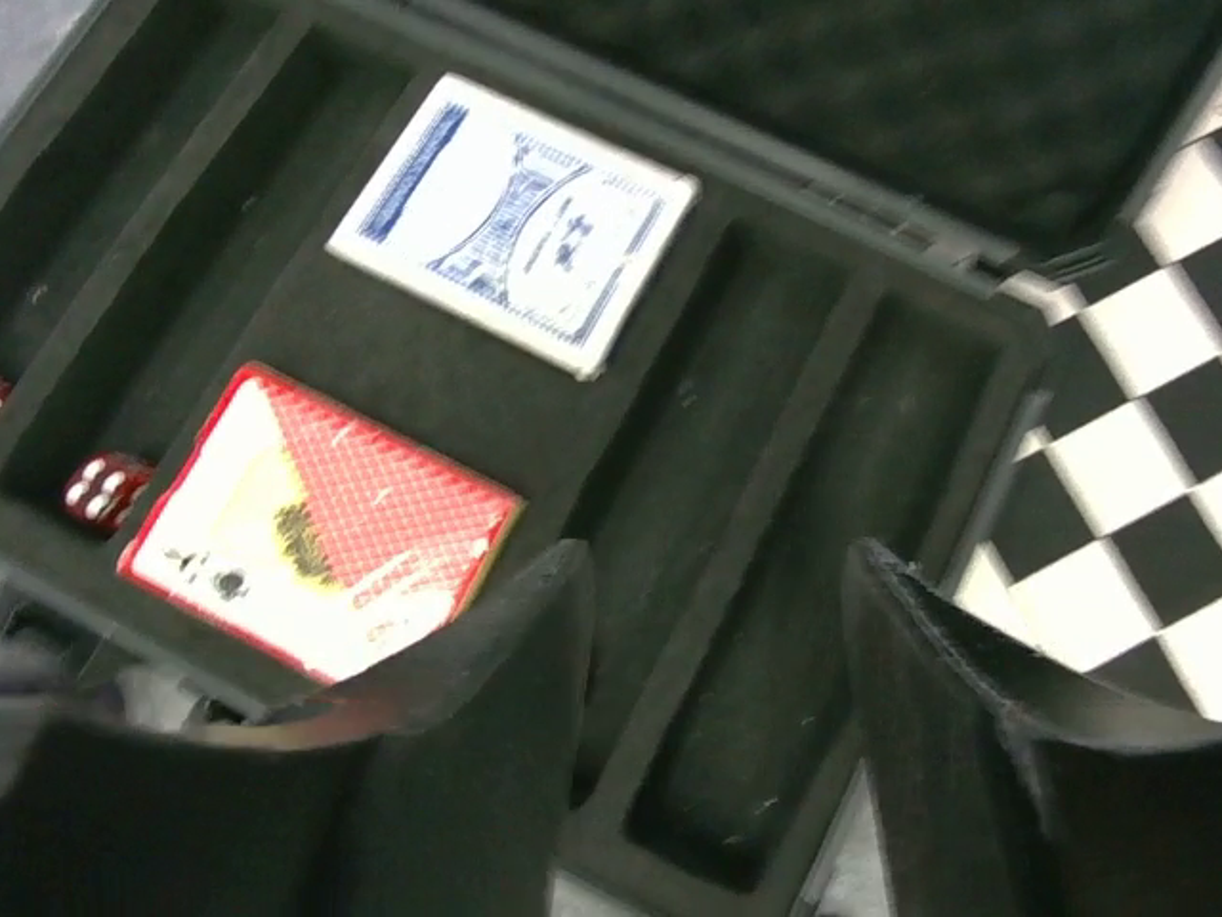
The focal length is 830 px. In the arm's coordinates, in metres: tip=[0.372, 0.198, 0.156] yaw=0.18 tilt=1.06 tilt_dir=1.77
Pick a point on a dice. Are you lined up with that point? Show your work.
Dice: pixel (107, 482)
Spot straight below the gripper: (731, 572)
Offset right in the picture ≈ -0.184 m
Offset up in the picture ≈ 0.026 m
Picture right, in the arm's axes = (cos(yaw), sin(yaw)) = (cos(0.18), sin(0.18)) = (0.984, 0.179)
Picture up, in the arm's axes = (-sin(yaw), cos(yaw)) = (-0.179, 0.984)
Move = offset right × picture right + offset up × picture up = -0.184 × (0.984, 0.179) + 0.026 × (-0.179, 0.984) = (-0.186, -0.007) m
Target = tip + move = (0.372, 0.198) + (-0.186, -0.007) = (0.186, 0.191) m
Distance to move = √((-0.186)² + (-0.007)²) = 0.186 m
Lined up (within 0.02 m)? 0.186 ≥ 0.02, so no
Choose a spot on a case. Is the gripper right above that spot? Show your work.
Case: pixel (917, 142)
Spot straight below the gripper: (731, 572)
Offset right in the picture ≈ 0.058 m
Offset up in the picture ≈ 0.132 m
Picture right, in the arm's axes = (cos(yaw), sin(yaw)) = (cos(0.18), sin(0.18)) = (0.984, 0.179)
Picture up, in the arm's axes = (-sin(yaw), cos(yaw)) = (-0.179, 0.984)
Move = offset right × picture right + offset up × picture up = 0.058 × (0.984, 0.179) + 0.132 × (-0.179, 0.984) = (0.033, 0.140) m
Target = tip + move = (0.372, 0.198) + (0.033, 0.140) = (0.405, 0.338) m
Distance to move = √(0.033² + 0.140²) = 0.144 m
Lined up (within 0.02 m)? 0.144 ≥ 0.02, so no
